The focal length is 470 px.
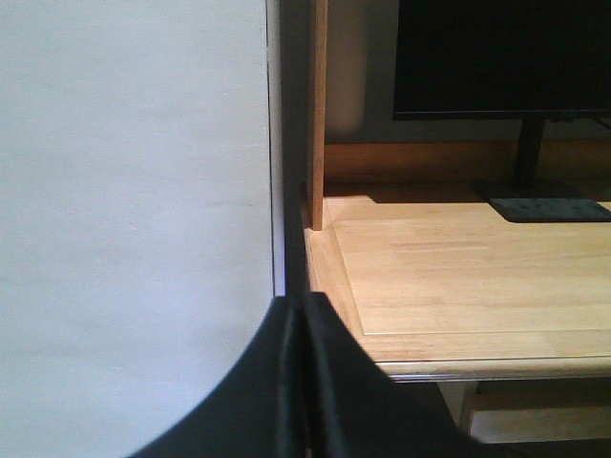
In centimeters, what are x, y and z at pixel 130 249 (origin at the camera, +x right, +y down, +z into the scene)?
(-25.2, 6.2, 72.6)

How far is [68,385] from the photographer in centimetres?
81.6

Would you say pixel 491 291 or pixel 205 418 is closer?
pixel 205 418

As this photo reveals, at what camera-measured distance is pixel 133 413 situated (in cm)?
84.3

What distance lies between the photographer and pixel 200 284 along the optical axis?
0.753 meters

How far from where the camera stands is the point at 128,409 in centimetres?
84.0

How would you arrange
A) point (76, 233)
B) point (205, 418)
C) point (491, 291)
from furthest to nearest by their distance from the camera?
point (76, 233)
point (491, 291)
point (205, 418)

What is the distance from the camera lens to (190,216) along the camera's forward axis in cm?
70.8

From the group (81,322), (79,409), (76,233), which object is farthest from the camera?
(79,409)

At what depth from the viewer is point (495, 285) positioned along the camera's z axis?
0.574m

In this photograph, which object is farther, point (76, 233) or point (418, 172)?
point (418, 172)

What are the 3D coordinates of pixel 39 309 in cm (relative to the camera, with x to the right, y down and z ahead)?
(-40.6, 16.1, 75.9)

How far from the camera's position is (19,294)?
747 millimetres

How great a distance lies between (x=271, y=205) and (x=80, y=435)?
56.2 centimetres

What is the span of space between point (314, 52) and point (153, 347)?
539 mm

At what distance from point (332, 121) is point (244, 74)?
1.071ft

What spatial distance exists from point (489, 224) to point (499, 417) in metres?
0.329

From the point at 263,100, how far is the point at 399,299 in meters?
0.316

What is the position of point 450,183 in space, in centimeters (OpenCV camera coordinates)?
(30.2, -4.9, 92.4)

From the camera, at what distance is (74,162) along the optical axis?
2.200ft

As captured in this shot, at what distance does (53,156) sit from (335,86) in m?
0.500

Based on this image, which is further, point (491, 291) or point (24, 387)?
point (24, 387)

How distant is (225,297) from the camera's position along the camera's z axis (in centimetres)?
76.2
